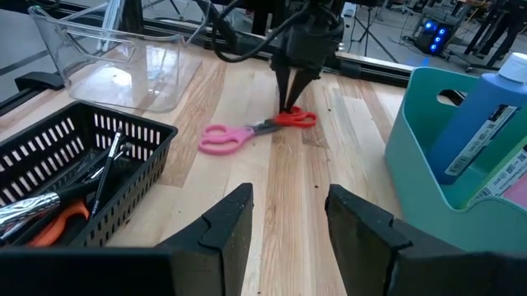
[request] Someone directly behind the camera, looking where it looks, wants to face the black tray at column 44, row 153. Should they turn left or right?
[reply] left
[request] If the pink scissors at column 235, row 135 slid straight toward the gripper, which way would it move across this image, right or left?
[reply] right
